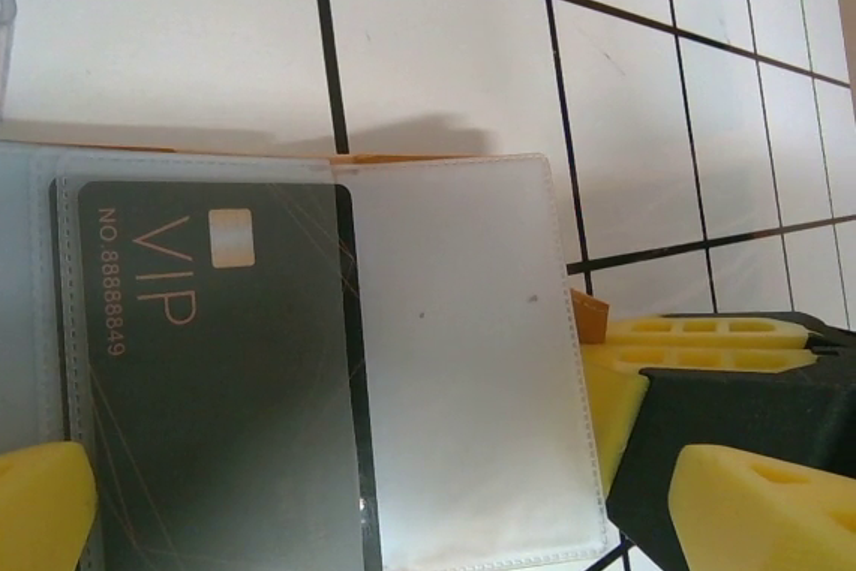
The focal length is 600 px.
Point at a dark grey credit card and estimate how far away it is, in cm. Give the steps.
Location: (212, 388)
Edge pixels: (94, 404), (365, 385)
Apparent span = sqrt((365 - 94)^2 + (404 - 385)^2) = 272 px
True span ≈ 5.2 cm
Distance from the camera = focal length * true span / apparent span = 600 * 5.2 / 272 = 11.5 cm
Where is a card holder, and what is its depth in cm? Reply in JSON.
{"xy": [459, 343], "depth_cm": 13.3}
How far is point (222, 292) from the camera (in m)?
0.108
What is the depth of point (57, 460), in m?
0.086
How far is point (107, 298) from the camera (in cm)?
9.7
